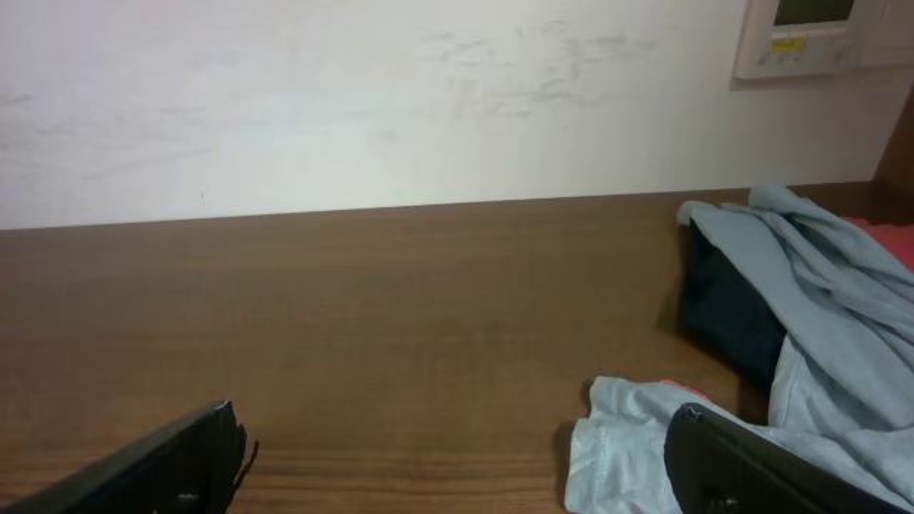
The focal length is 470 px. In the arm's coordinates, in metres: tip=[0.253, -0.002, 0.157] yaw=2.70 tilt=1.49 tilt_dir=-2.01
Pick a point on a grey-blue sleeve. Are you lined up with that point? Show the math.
Grey-blue sleeve: pixel (614, 427)
Where the gripper would land if lowered vertically: below the picture
Offset right in the picture ≈ 0.082 m
Offset up in the picture ≈ 0.116 m
Picture right, in the arm's axes = (cos(yaw), sin(yaw)) = (cos(2.70), sin(2.70)) = (-0.904, 0.427)
Picture up, in the arm's axes = (-sin(yaw), cos(yaw)) = (-0.427, -0.904)
Move = offset right × picture right + offset up × picture up = 0.082 × (-0.904, 0.427) + 0.116 × (-0.427, -0.904) = (-0.124, -0.070) m
Target = tip + move = (0.253, -0.002) + (-0.124, -0.070) = (0.129, -0.072) m
Distance to move = √((-0.124)² + (-0.070)²) = 0.142 m
Lined up (within 0.02 m)? 0.142 ≥ 0.02, so no
